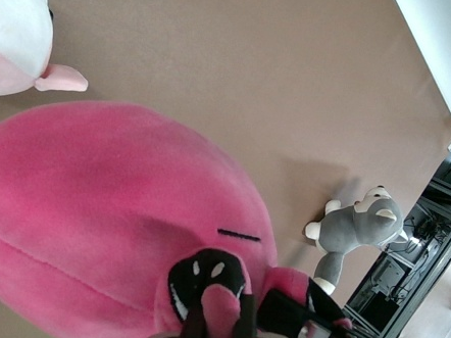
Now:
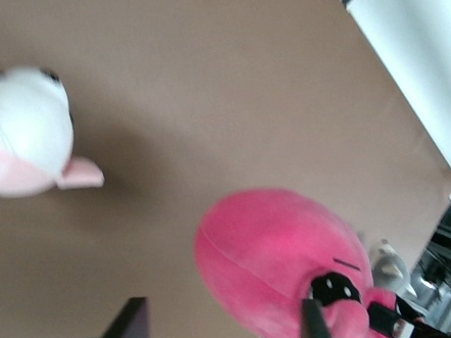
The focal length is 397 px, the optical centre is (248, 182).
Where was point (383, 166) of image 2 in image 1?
[384, 109]
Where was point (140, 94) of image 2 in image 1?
[130, 5]
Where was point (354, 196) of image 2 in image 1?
[353, 138]
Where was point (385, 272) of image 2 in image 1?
[379, 216]
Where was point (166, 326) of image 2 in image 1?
hidden
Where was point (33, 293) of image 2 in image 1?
hidden
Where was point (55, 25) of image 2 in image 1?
out of view
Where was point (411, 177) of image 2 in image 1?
[412, 123]
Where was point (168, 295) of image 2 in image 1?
hidden
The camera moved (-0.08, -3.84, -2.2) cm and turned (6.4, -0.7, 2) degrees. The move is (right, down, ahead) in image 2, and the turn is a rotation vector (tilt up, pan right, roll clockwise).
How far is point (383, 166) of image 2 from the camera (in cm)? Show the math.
In image 1: (384, 109)
Lens distortion: small
Without the rotation = (384, 109) rotated by (-6.4, 0.7, -2) degrees = (386, 149)
Shift in y = 149 - 166 = -17 px
Pixels from centre = 149 - 182 = -33 px
Depth = (focal length * move down - pixels from centre * move ahead) / shift = (397 * (-3.84) - (-33) * (-2.2)) / (-17) = (-1524.48 - 72.6) / (-17) = -1597.08 / (-17) = 93.9 cm
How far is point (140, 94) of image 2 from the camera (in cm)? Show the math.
In image 1: (130, 5)
Lens distortion: small
Without the rotation = (130, 5) rotated by (-6.4, 0.7, -2) degrees = (135, 60)
Shift in y = 60 - 94 = -34 px
Pixels from centre = 60 - 182 = -122 px
Depth = (focal length * move down - pixels from centre * move ahead) / shift = (397 * (-3.84) - (-122) * (-2.2)) / (-34) = (-1524.48 - 268.4) / (-34) = -1792.88 / (-34) = 52.7 cm
